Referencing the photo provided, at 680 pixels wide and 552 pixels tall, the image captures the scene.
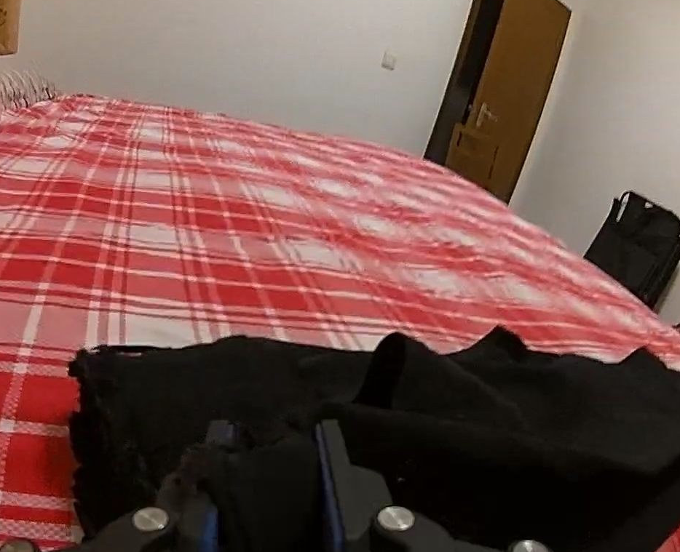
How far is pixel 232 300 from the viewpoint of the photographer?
0.326 m

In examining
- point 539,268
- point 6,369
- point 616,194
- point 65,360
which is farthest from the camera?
point 616,194

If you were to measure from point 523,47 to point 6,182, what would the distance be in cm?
301.3

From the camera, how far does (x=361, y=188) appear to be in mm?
851

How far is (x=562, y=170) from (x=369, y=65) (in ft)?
5.080

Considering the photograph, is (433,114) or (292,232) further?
(433,114)

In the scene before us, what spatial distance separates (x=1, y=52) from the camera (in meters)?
1.133

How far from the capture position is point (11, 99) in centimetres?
74.4

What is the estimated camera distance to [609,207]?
246.7 centimetres

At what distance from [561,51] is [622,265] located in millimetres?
1690

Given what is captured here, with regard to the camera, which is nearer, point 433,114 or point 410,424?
point 410,424

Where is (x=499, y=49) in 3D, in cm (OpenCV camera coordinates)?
(102.5, -140.8, 239.3)

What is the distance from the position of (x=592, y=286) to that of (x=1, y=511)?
3.288ft

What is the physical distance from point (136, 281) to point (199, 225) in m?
0.143

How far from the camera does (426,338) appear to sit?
0.373 m

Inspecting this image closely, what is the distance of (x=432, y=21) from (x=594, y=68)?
1273mm

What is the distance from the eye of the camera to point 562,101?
2.848 metres

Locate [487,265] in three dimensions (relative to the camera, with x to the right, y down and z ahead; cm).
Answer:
(22.5, -2.0, 65.4)

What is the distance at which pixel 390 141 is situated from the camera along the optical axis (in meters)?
2.654

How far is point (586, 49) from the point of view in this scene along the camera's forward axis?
261.1 centimetres

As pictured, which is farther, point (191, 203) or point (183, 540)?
point (191, 203)

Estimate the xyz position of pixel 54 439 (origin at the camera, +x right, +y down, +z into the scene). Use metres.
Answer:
(-0.126, 0.072, 0.159)

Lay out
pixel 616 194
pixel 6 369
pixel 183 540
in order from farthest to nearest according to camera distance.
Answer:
pixel 616 194
pixel 6 369
pixel 183 540
